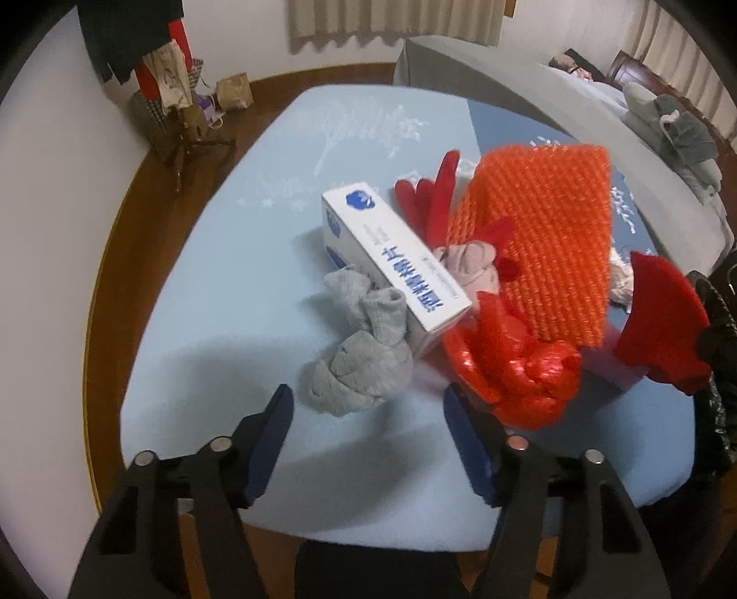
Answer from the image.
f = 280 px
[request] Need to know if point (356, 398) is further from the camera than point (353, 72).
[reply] No
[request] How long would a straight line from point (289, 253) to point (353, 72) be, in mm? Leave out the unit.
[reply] 2078
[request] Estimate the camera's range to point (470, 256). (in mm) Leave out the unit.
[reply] 153
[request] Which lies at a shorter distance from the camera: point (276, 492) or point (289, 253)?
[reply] point (276, 492)
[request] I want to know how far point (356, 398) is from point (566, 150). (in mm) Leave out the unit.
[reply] 216
